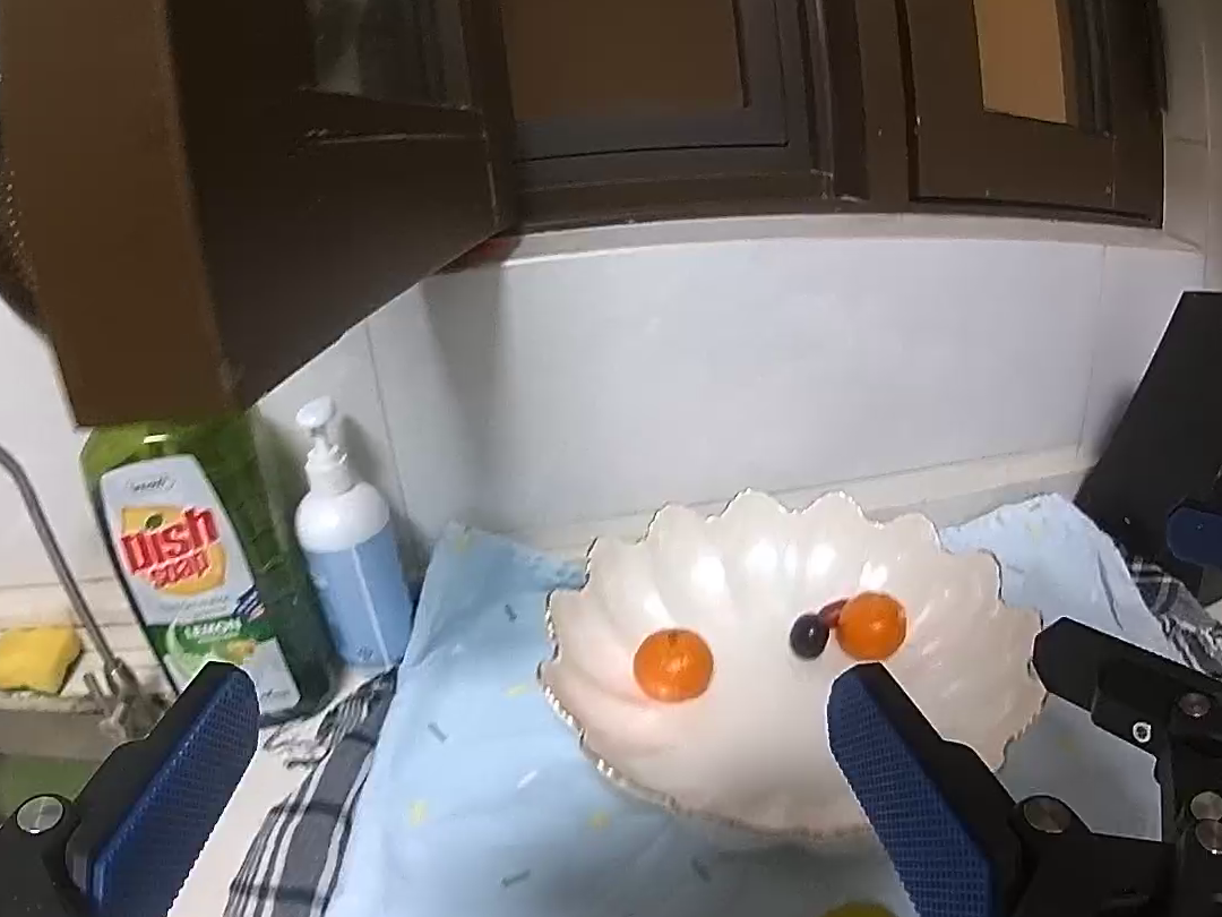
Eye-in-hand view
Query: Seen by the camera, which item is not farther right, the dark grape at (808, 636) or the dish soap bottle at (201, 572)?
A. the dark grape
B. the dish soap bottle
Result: B
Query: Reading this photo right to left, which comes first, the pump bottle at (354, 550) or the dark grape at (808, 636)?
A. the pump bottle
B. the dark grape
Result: B
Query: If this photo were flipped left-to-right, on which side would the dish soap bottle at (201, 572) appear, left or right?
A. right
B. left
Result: A
